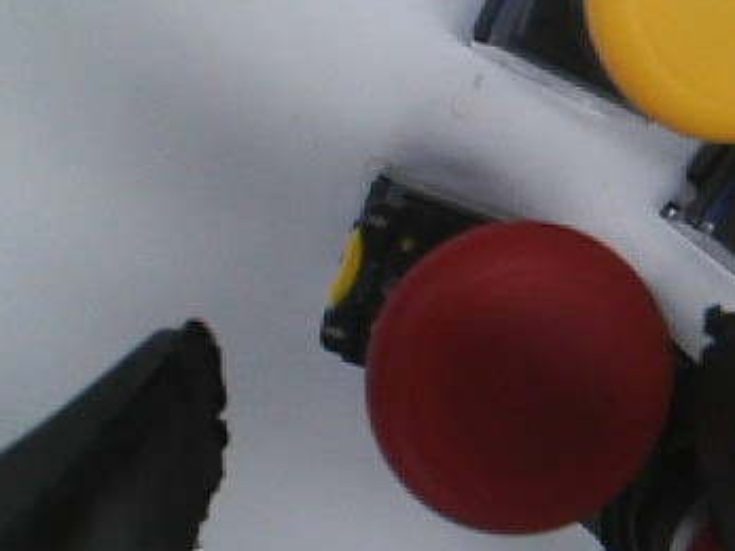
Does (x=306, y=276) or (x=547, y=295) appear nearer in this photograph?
(x=547, y=295)

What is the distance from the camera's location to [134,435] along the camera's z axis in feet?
0.331

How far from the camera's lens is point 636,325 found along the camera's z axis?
0.421 ft

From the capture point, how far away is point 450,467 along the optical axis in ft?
0.424

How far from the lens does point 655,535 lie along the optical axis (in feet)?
0.533

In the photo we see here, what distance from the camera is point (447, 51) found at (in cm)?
19.5

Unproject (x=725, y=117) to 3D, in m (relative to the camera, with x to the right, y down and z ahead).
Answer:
(0.044, -0.019, 0.125)

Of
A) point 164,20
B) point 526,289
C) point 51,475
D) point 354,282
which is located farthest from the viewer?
point 164,20

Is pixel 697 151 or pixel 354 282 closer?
pixel 354 282

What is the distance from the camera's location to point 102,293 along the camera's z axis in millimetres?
198

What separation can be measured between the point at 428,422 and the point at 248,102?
0.088m

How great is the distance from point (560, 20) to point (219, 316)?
3.41 inches

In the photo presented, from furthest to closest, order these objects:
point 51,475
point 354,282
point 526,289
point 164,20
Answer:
point 164,20
point 354,282
point 526,289
point 51,475

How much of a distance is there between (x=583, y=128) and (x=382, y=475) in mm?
79

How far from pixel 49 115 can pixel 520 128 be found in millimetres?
87

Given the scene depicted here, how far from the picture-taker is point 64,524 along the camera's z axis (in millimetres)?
85

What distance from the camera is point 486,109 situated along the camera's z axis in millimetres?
198

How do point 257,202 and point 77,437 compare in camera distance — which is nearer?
point 77,437

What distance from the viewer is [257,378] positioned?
0.204 m

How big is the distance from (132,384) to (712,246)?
123mm

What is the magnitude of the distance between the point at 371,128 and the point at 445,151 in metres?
0.015

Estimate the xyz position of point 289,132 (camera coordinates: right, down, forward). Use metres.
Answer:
(-0.015, -0.027, 0.196)

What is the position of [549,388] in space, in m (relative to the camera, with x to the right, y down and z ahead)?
(0.022, 0.014, 0.129)
